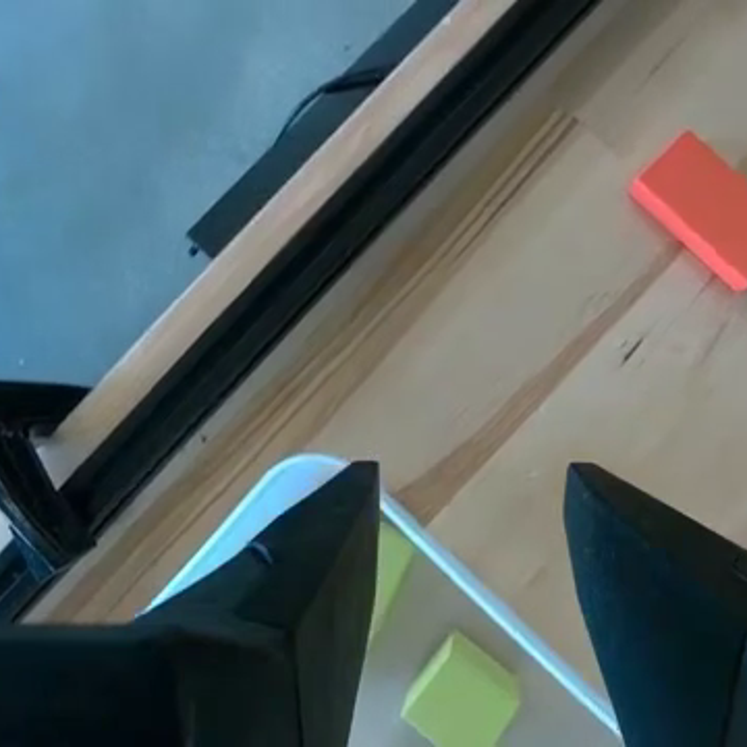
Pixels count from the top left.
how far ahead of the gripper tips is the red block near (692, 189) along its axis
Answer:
I'd say 17.1 cm.
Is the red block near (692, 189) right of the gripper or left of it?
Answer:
Right!
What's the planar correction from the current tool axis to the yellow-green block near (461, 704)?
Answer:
It's 0.4 cm to the right and 13.1 cm down in the gripper's frame.
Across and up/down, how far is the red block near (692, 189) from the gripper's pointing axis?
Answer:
To center the red block near (692, 189) on the tool axis, the gripper moves 9.3 cm to the right and 3.6 cm up.
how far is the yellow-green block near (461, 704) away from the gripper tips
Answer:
Something like 15.5 cm.
